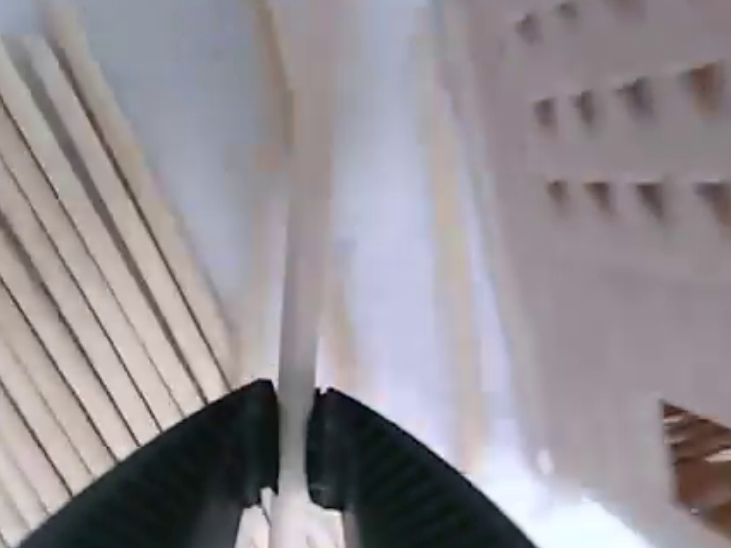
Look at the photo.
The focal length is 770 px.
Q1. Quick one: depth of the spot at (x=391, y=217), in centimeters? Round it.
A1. 18

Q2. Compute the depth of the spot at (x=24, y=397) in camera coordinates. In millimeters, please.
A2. 167

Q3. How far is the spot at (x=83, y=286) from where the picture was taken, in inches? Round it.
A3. 6

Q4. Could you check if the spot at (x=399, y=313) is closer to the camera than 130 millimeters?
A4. Nope.

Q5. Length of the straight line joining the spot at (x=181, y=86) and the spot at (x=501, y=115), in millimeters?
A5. 68

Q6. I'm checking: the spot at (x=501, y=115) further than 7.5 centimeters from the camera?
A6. Yep.

